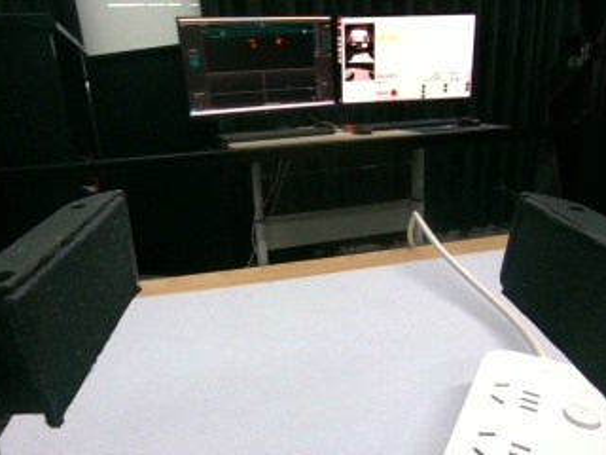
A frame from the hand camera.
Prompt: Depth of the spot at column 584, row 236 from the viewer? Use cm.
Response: Depth: 7.7 cm.

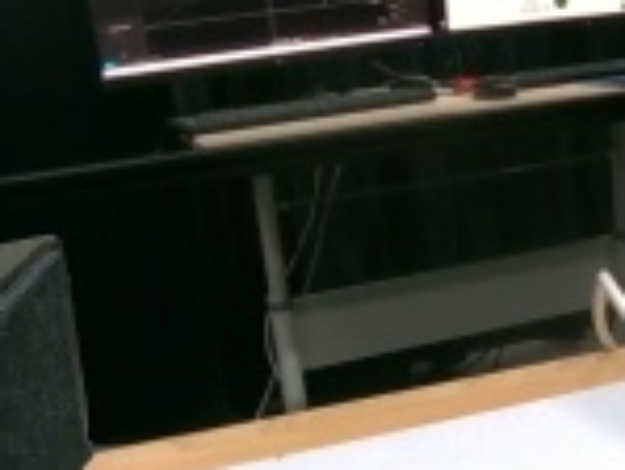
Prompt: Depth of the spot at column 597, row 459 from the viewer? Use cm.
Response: Depth: 39.2 cm.

